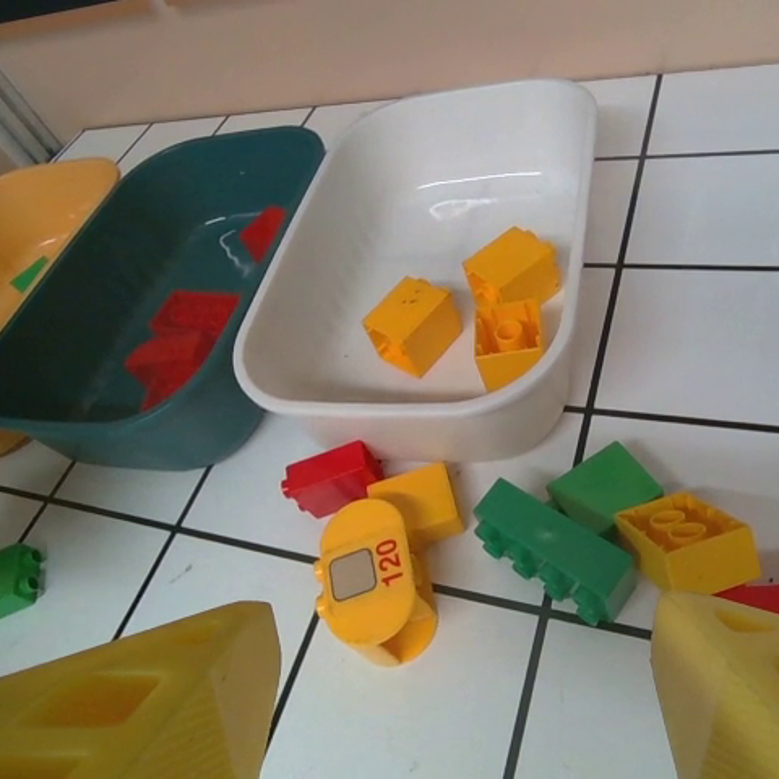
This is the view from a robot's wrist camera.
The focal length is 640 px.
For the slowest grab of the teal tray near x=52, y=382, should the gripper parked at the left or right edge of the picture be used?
right
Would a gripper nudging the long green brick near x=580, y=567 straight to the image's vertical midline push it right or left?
left
